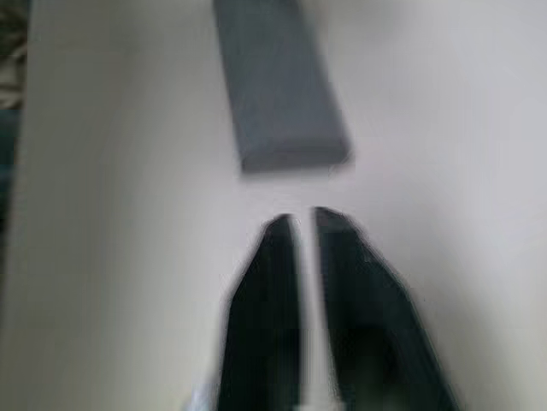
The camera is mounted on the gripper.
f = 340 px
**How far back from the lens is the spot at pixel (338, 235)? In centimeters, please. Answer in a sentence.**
The estimated depth of the spot at pixel (338, 235) from the camera is 7.8 centimeters.

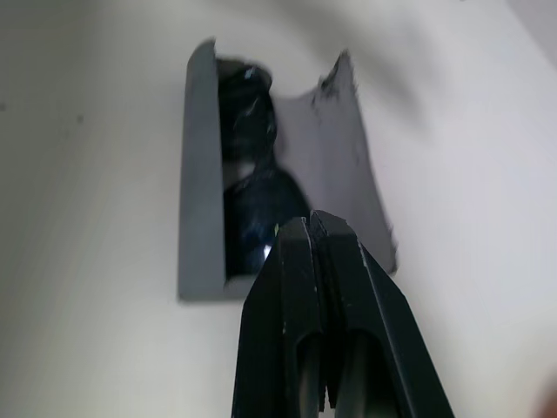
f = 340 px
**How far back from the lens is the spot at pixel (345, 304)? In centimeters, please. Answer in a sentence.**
The estimated depth of the spot at pixel (345, 304) from the camera is 6.0 centimeters.

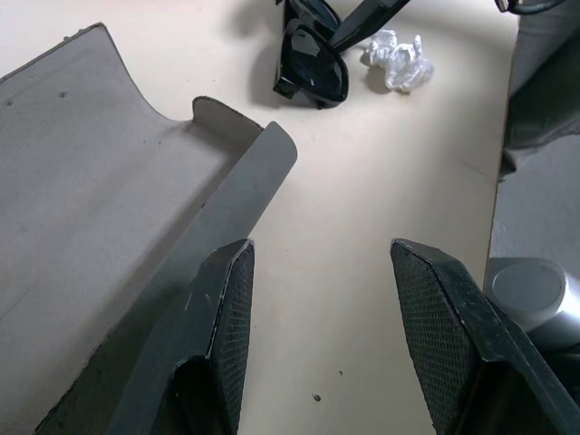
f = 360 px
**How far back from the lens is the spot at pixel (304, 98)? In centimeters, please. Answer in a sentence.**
The estimated depth of the spot at pixel (304, 98) from the camera is 22.6 centimeters.

